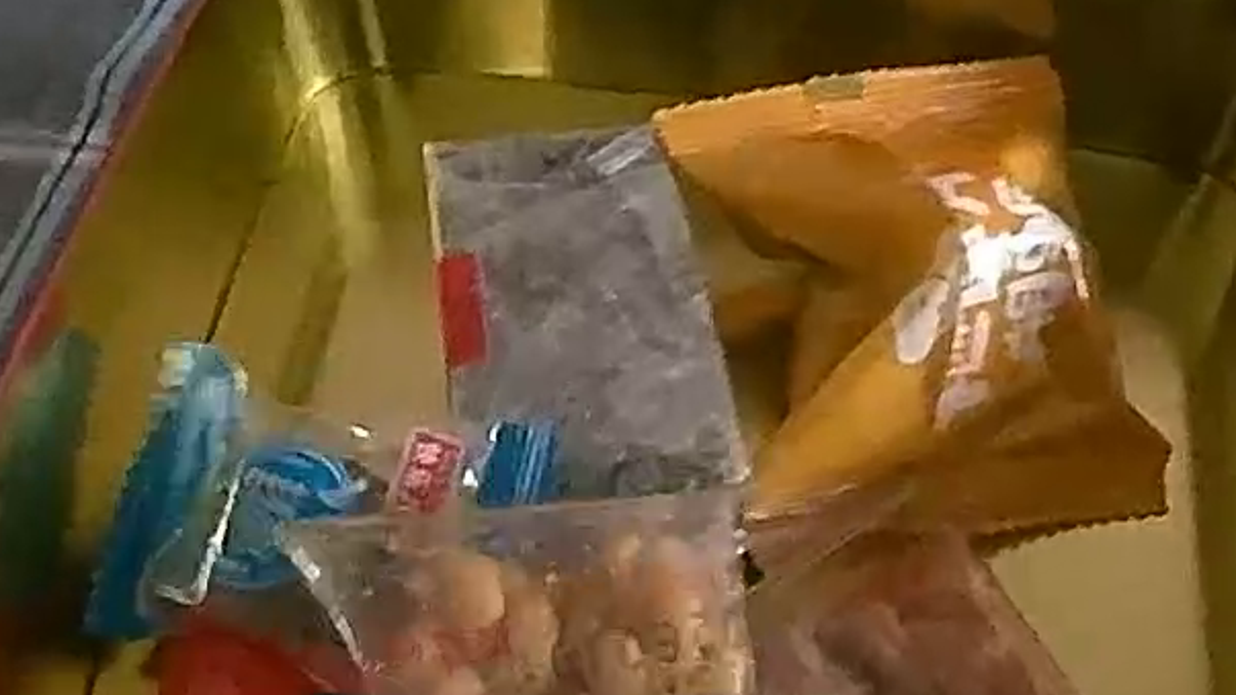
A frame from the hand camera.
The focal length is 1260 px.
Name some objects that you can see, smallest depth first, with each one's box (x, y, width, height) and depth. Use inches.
1. blue wrapped candy: [84, 342, 474, 300]; 6.0 in
2. orange snack packet: [656, 57, 510, 480]; 6.2 in

